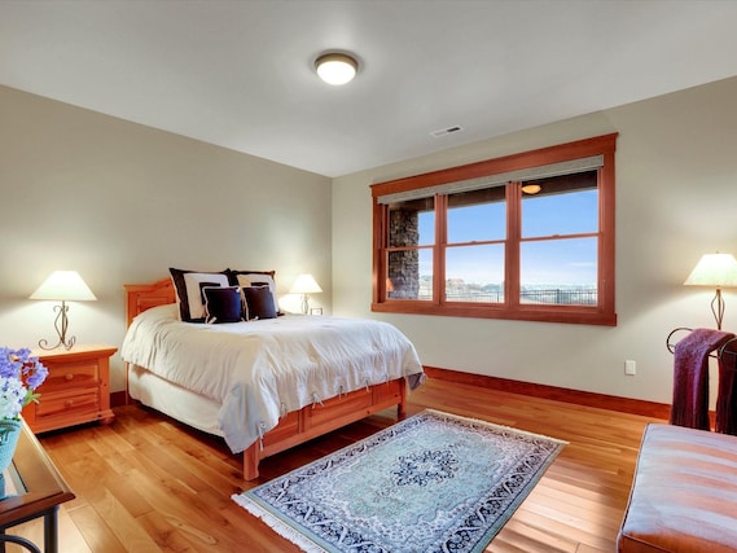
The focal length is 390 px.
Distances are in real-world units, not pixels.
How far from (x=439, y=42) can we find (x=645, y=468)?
2.42m

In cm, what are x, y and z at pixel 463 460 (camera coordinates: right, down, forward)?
(58, 113, 238)

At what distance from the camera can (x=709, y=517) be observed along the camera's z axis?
1044 millimetres

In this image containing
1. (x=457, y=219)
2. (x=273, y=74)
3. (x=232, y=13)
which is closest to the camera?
(x=232, y=13)

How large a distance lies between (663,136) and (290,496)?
146 inches

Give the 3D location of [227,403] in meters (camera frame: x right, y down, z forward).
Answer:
(-0.75, 0.68, 2.10)

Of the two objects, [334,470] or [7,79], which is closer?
[334,470]

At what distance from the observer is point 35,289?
3.09 meters

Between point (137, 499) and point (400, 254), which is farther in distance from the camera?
point (400, 254)

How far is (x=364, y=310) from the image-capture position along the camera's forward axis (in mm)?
5154

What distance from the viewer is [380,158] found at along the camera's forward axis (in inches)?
185

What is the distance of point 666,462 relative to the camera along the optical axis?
53.7 inches

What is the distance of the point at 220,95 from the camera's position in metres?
3.09

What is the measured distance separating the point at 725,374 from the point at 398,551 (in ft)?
5.86

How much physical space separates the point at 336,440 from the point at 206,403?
901 millimetres

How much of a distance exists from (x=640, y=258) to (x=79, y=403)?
4.51 metres

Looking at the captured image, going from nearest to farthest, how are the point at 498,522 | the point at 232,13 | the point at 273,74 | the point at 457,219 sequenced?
the point at 498,522 < the point at 232,13 < the point at 273,74 < the point at 457,219

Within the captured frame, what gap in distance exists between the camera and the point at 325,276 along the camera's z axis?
544 cm

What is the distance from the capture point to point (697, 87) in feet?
9.57

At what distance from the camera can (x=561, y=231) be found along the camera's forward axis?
3.65m

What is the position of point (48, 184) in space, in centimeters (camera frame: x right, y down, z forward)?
(-255, -73, 315)

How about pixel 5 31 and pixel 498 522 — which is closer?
pixel 498 522

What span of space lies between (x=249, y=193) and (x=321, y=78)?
2105 mm
